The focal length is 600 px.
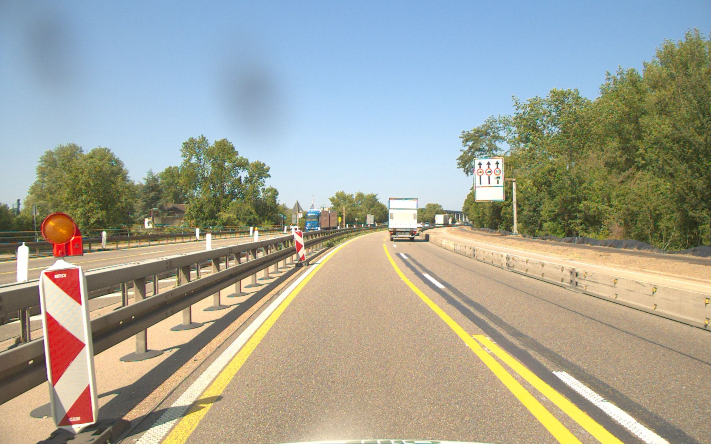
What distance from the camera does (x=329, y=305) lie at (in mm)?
10990

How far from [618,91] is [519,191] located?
865 inches

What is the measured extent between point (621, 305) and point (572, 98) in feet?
177

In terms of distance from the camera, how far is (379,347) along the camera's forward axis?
7.24 m

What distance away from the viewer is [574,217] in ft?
158

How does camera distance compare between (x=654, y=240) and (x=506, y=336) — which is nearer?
(x=506, y=336)

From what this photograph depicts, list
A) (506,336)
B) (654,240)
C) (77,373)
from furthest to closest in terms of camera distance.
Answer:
(654,240) → (506,336) → (77,373)

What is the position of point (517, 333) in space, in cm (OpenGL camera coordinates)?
(218, -153, -834)

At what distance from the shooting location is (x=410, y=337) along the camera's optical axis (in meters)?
7.90

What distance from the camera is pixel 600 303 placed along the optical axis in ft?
37.0

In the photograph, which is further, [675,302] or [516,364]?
[675,302]

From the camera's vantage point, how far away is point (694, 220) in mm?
30422

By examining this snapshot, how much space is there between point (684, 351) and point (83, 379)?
6.53 m

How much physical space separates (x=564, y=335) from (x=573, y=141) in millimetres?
58314

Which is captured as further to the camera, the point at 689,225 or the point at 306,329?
the point at 689,225

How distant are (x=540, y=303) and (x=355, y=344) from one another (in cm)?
508

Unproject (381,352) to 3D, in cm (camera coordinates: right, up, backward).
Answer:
(24, -150, -701)

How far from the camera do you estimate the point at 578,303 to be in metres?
11.5

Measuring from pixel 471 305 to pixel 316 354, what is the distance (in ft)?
16.0

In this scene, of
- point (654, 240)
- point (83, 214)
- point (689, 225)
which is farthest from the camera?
point (83, 214)

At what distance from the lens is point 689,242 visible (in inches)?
1225

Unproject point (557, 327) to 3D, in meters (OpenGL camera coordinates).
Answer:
(2.90, -1.55, -8.87)

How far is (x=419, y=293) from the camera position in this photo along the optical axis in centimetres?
1284
